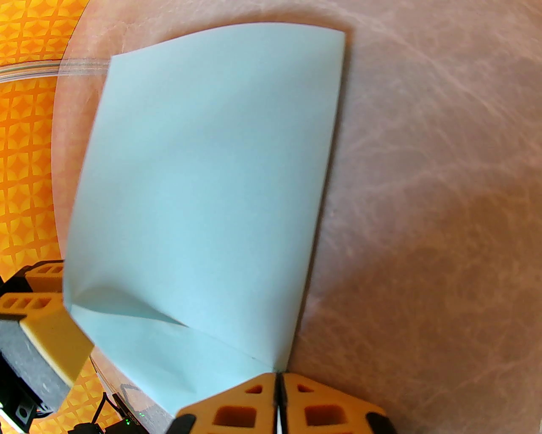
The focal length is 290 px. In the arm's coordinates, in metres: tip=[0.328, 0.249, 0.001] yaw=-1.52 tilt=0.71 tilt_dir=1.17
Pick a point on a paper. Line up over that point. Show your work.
Paper: pixel (194, 216)
Going straight down, the gripper lands at: (280, 373)
Gap right in the picture ≈ -0.024 m
Gap up in the picture ≈ 0.053 m
Picture right, in the arm's axes = (cos(yaw), sin(yaw)) = (cos(-1.52), sin(-1.52)) = (0.051, -0.999)
Picture up, in the arm's axes = (-sin(yaw), cos(yaw)) = (0.999, 0.051)
Move = gap right × picture right + gap up × picture up = -0.024 × (0.051, -0.999) + 0.053 × (0.999, 0.051) = (0.052, 0.027) m
Goal = tip + move = (0.328, 0.249) + (0.052, 0.027) = (0.380, 0.276) m
Length of the move = √(0.052² + 0.027²) = 0.059 m
Already lined up (within 0.02 m)? 0.059 ≥ 0.02, so no
